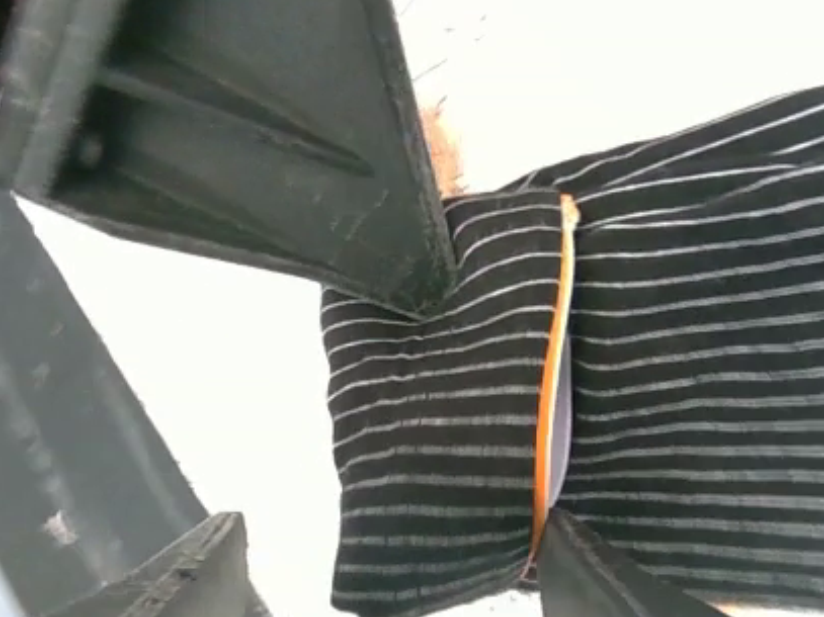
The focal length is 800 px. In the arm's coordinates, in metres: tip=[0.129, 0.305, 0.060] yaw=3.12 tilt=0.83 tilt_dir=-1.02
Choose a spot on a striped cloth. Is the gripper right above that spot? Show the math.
Striped cloth: at (810, 312)
Where the gripper would land: (398, 526)
Gap right in the image: about 0.065 m
Gap up in the image: about 0.040 m
Image right, in the arm's axes = (cos(yaw), sin(yaw)) = (cos(3.12), sin(3.12)) = (-1.000, 0.022)
Image up, in the arm's axes = (-sin(yaw), cos(yaw)) = (-0.022, -1.000)
Move = gap right * image right + gap up * image up = 0.065 * (-1.000, 0.022) + 0.040 * (-0.022, -1.000) = (-0.066, -0.039) m
Target = tip + move = (0.129, 0.305) + (-0.066, -0.039) = (0.063, 0.266) m
Distance to move = sqrt((-0.066)^2 + (-0.039)^2) = 0.077 m
Lined up (within 0.02 m)? 0.077 >= 0.02, so no
